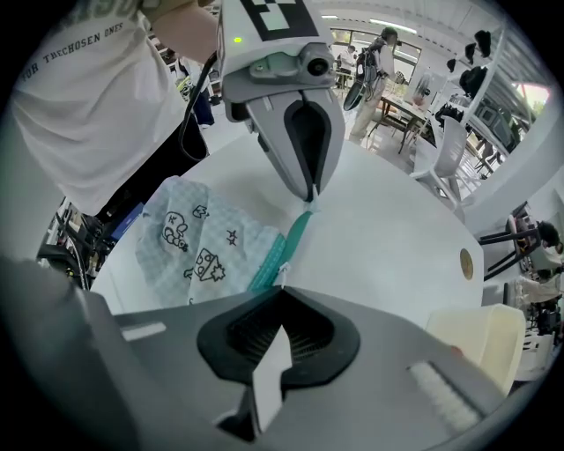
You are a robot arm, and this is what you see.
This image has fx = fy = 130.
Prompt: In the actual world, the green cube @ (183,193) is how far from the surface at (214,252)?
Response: This photo doesn't show any green cube.

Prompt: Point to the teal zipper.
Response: (285,247)

